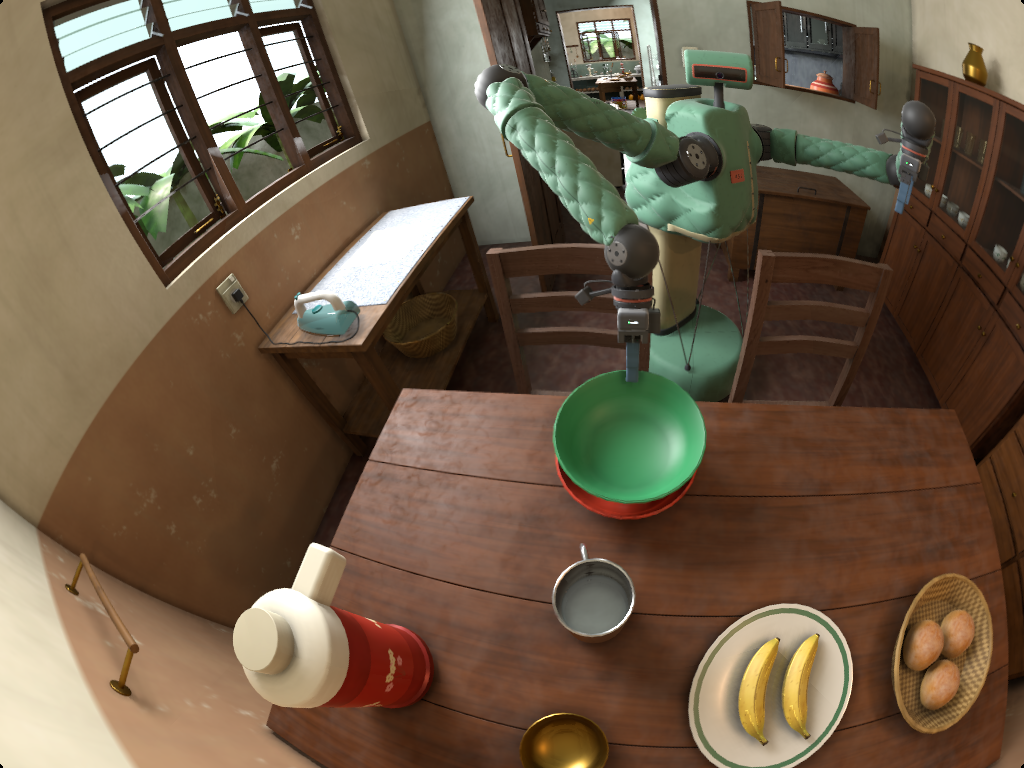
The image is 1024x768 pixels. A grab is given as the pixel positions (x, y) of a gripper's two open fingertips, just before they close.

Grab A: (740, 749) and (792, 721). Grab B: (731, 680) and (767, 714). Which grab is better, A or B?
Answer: B

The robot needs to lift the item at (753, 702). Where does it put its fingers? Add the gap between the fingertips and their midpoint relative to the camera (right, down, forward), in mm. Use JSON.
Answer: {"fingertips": [[724, 701], [774, 673]], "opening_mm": 88, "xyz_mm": [343, 437, 353]}

